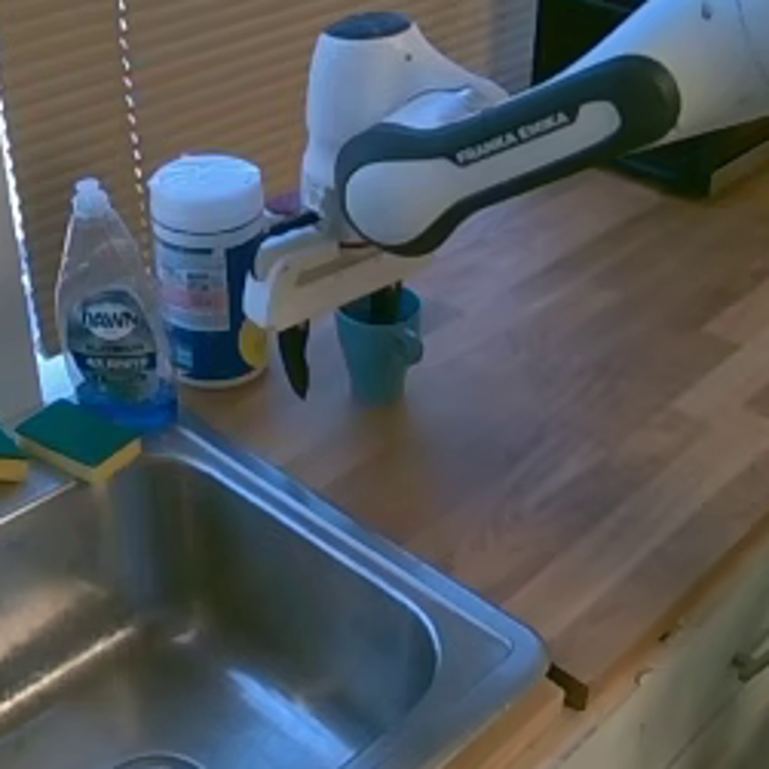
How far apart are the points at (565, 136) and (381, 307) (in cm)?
36.2
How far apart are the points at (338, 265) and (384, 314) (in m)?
0.104
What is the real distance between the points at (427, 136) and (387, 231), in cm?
7.4
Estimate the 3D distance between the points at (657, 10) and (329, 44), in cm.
26.0
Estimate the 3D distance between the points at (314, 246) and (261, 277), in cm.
5.0
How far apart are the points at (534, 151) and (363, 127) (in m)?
0.184
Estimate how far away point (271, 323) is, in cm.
102.8
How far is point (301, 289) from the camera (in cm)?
103.1
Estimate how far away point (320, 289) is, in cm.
104.6
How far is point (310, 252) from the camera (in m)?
1.015
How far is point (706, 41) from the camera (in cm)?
76.4
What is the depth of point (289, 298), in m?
1.027
